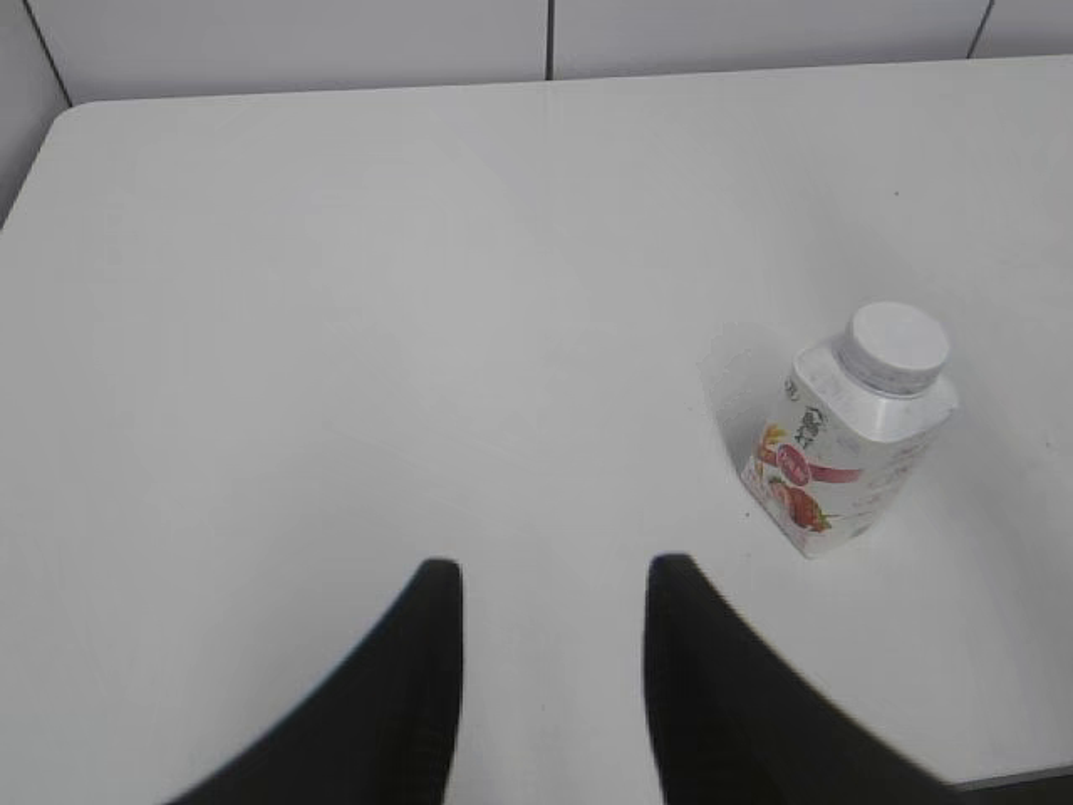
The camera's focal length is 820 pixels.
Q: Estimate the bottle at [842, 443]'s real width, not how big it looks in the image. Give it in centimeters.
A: 6.0 cm
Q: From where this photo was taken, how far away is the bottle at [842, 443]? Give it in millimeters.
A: 324 mm
